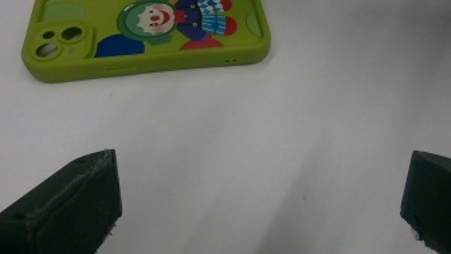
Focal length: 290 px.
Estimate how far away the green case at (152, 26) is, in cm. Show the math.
Actual size ~ 14.9 cm
Edge pixels: (25, 38), (265, 16)
Size in pixels = sqrt((265 - 25)**2 + (38 - 16)**2) = 241 px
Depth = focal length * actual size / size in pixels = 290 * 14.9 / 241 = 17.9 cm
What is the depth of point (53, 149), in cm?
15.5
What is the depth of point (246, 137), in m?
0.164
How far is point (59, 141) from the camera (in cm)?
15.7
